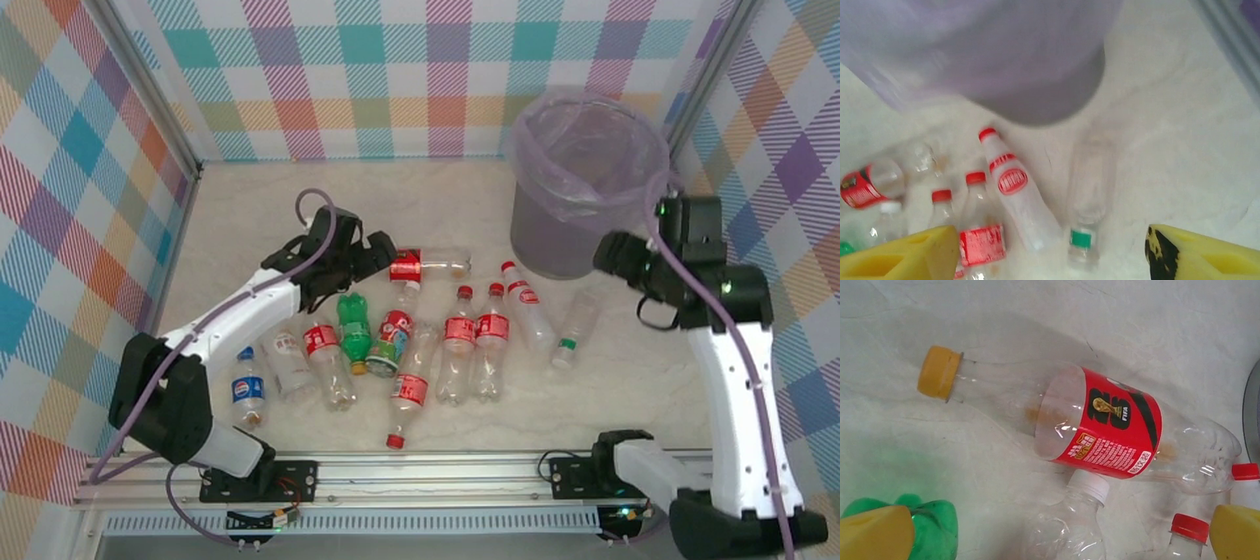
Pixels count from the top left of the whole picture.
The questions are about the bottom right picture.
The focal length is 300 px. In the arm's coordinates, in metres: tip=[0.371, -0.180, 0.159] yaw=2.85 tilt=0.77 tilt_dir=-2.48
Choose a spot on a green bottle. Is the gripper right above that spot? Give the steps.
Green bottle: pixel (935, 537)
Going straight down, the gripper lands at: (965, 485)
Gap right in the picture: about -0.025 m
Gap up in the picture: about -0.021 m
Picture right, in the arm's axes = (cos(yaw), sin(yaw)) = (cos(2.85), sin(2.85)) = (-0.958, 0.287)
Picture up, in the arm's axes = (-sin(yaw), cos(yaw)) = (-0.287, -0.958)
Move = gap right * picture right + gap up * picture up = -0.025 * (-0.958, 0.287) + (-0.021) * (-0.287, -0.958) = (0.030, 0.013) m
Goal = tip + move = (0.371, -0.180) + (0.030, 0.013) = (0.401, -0.167) m
Distance to move = sqrt(0.030^2 + 0.013^2) = 0.033 m
Lined up (within 0.02 m)? 0.033 >= 0.02, so no
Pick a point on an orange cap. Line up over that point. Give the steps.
Orange cap: pixel (939, 373)
Going straight down, the gripper lands at: (965, 485)
Gap right in the picture: about -0.027 m
Gap up in the picture: about 0.066 m
Picture right, in the arm's axes = (cos(yaw), sin(yaw)) = (cos(2.85), sin(2.85)) = (-0.958, 0.287)
Picture up, in the arm's axes = (-sin(yaw), cos(yaw)) = (-0.287, -0.958)
Move = gap right * picture right + gap up * picture up = -0.027 * (-0.958, 0.287) + 0.066 * (-0.287, -0.958) = (0.007, -0.071) m
Goal = tip + move = (0.371, -0.180) + (0.007, -0.071) = (0.378, -0.251) m
Distance to move = sqrt(0.007^2 + (-0.071)^2) = 0.071 m
Lined up before the move (within 0.02 m)? 0.071 >= 0.02, so no
